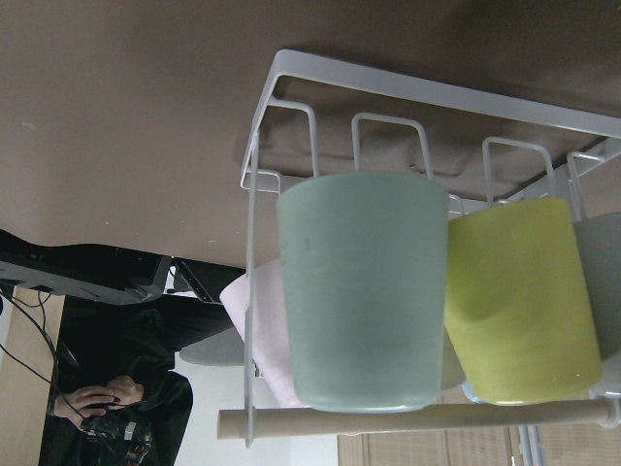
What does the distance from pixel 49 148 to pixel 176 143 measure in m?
0.09

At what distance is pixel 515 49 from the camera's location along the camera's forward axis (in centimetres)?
22.0

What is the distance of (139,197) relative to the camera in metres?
0.38

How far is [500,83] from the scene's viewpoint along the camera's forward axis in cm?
24.4

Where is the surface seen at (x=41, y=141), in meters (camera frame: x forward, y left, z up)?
(0.295, 0.177, 0.062)

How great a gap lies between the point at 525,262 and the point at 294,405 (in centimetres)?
15.1

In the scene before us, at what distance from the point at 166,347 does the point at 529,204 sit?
140.5 cm

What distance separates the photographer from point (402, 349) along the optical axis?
15.9cm

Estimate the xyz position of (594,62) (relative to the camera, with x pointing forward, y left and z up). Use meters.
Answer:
(0.229, -0.144, 0.088)

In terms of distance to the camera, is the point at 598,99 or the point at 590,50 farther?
the point at 598,99

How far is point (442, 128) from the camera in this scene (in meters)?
0.28

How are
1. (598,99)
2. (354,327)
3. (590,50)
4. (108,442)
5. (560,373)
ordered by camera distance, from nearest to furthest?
(354,327)
(560,373)
(590,50)
(598,99)
(108,442)

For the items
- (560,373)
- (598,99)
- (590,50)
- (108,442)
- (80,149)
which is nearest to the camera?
(560,373)

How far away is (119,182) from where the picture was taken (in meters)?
0.35

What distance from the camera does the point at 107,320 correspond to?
4.436ft

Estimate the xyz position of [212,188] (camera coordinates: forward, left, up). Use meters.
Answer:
(0.366, 0.079, 0.038)

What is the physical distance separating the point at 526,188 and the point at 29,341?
3.253 ft

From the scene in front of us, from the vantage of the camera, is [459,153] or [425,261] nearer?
[425,261]

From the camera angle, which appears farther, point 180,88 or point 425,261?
point 180,88

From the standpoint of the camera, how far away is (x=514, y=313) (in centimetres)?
18.9

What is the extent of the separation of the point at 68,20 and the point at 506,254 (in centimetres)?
21.9

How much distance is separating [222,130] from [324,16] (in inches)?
4.33

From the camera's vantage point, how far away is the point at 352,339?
0.522 feet
